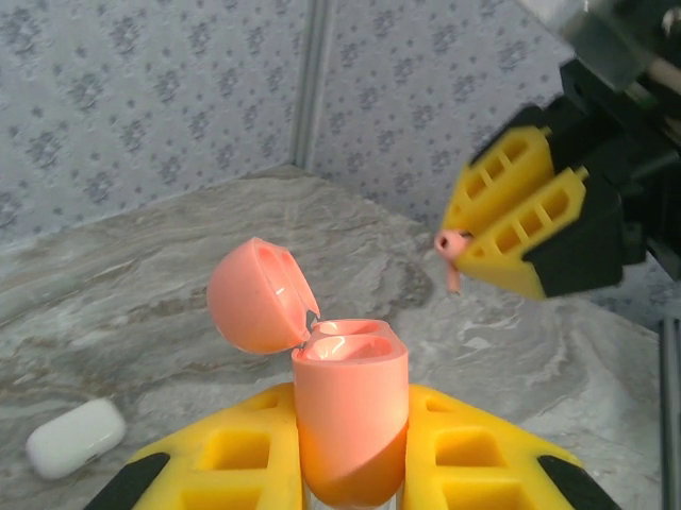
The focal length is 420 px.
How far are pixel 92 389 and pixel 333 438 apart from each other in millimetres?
370

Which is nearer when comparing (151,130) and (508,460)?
(508,460)

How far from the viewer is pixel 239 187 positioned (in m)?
0.747

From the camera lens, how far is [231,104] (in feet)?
2.354

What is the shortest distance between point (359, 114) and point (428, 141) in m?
0.156

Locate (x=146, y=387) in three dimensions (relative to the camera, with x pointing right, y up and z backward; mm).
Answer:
(-172, -118, -371)

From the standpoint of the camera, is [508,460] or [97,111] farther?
[97,111]

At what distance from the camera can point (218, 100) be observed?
0.690m

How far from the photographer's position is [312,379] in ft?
0.228

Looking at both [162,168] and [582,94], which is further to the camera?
[162,168]

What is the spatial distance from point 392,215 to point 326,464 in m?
0.715

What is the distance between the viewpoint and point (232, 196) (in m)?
0.713

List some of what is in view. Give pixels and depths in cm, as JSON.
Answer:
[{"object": "earbud", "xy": [452, 253], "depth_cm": 16.3}, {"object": "orange-pink charging case", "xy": [351, 420], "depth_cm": 6.8}]

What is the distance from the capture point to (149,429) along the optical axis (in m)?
0.339

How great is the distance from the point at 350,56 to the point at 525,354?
0.615 meters

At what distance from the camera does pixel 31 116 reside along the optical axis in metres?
0.471

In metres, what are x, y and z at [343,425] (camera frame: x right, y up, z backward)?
(0.001, -0.028, -0.068)

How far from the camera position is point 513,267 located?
14.9 centimetres
